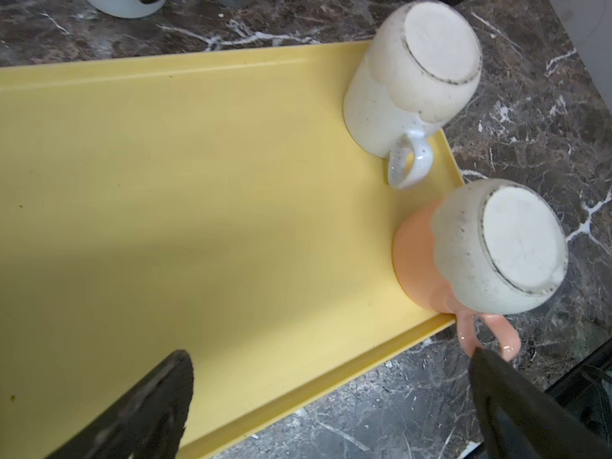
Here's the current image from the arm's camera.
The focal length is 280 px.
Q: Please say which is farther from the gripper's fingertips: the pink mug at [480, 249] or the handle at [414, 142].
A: handle
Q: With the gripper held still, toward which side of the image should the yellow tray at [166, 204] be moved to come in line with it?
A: right
